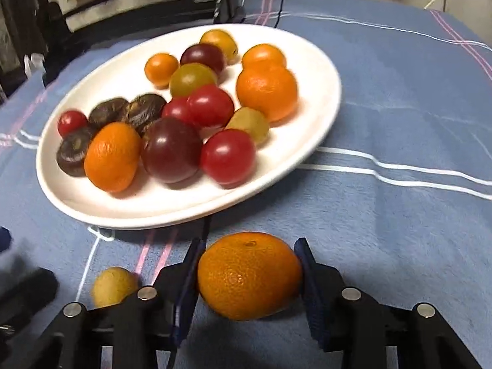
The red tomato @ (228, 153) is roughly 0.030 m across.
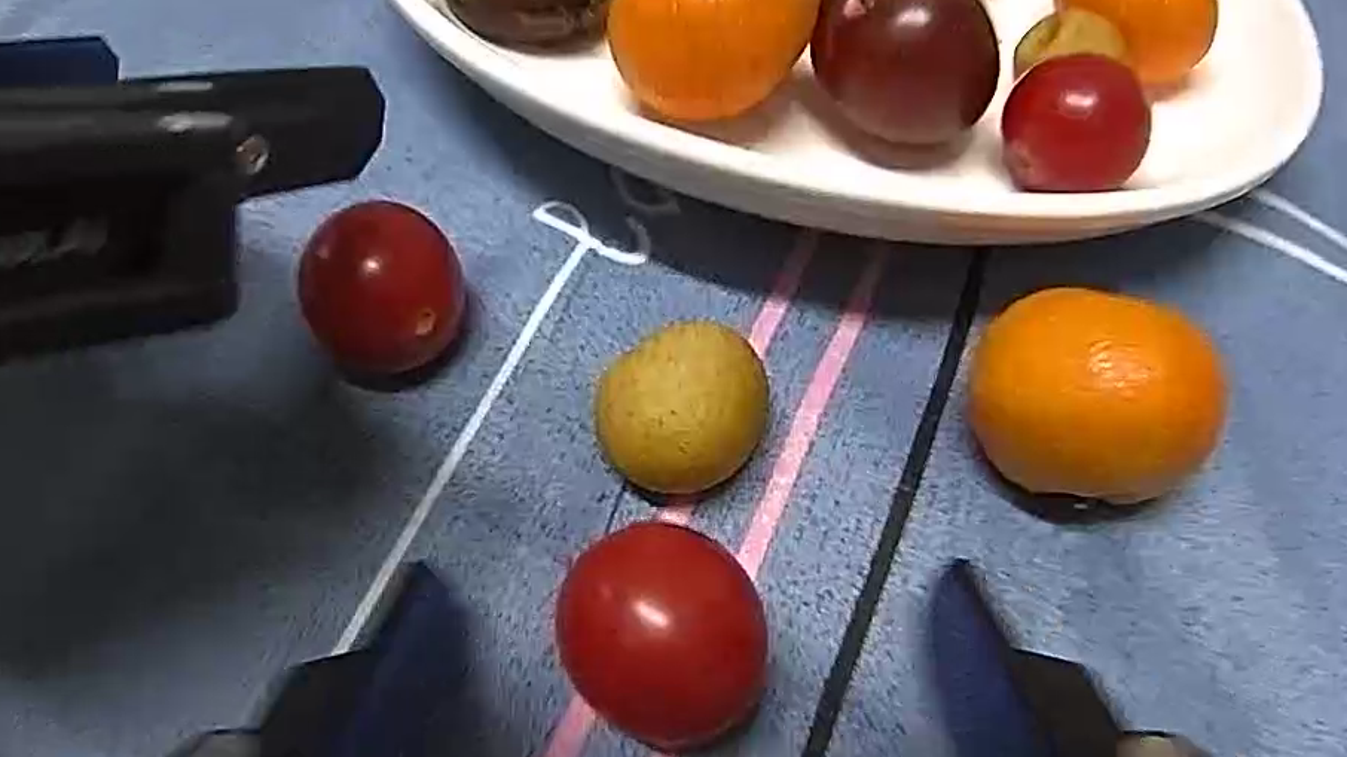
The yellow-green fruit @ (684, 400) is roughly 0.028 m across.
